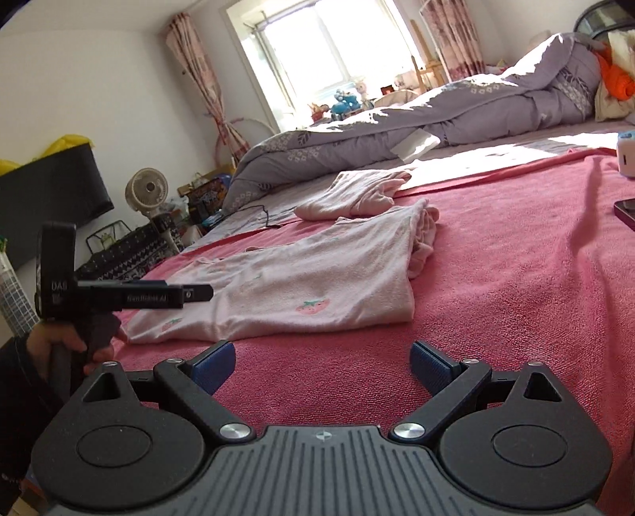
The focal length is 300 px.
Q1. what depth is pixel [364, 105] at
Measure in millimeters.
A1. 2792 millimeters or so.

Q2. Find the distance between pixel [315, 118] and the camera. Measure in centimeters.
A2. Estimated at 292.4 centimeters.

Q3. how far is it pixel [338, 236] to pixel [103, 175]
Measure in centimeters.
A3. Just about 205.7 centimeters.

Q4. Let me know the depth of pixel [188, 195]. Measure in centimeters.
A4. About 207.9 centimeters from the camera.

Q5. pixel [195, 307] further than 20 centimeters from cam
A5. Yes.

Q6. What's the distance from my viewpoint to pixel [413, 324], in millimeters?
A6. Close to 180 millimeters.

